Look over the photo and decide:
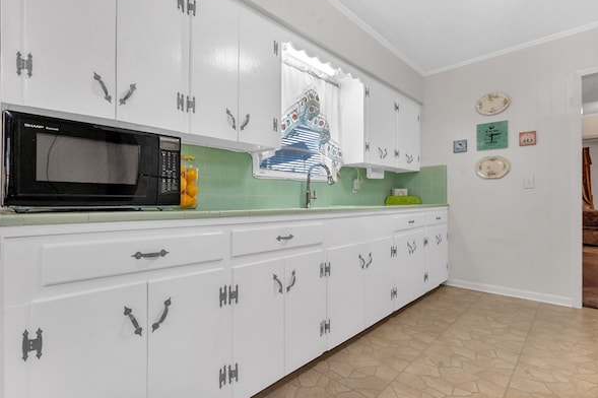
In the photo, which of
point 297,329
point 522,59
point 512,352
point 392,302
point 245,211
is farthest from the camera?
point 522,59

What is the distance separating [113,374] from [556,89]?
399 cm

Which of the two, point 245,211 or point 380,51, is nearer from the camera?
point 245,211

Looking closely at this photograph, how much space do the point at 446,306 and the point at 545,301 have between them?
1001mm

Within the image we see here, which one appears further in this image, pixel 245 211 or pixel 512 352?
pixel 512 352

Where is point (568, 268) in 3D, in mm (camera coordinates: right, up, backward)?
(2487, -645, -2956)

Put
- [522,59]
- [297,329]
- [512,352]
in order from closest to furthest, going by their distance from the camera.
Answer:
[297,329], [512,352], [522,59]

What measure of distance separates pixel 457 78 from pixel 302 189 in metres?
2.35

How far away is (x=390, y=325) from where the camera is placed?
8.21ft

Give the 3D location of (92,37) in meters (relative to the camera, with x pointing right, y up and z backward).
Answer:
(-0.83, 0.65, -1.24)

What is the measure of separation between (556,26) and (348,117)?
2.00 metres

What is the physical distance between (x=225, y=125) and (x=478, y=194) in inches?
115

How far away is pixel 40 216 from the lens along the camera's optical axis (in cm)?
91

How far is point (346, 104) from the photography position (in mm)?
2955

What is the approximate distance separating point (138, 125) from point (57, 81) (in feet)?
1.06

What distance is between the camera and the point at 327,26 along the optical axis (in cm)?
232

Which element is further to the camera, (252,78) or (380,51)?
(380,51)

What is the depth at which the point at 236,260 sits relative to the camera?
1.42 m

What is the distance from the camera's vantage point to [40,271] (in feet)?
3.02

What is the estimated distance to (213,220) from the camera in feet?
4.39

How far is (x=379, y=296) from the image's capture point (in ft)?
7.79

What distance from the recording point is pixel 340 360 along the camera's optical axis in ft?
6.37

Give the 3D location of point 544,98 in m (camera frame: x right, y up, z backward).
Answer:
(2.36, 0.96, -3.07)
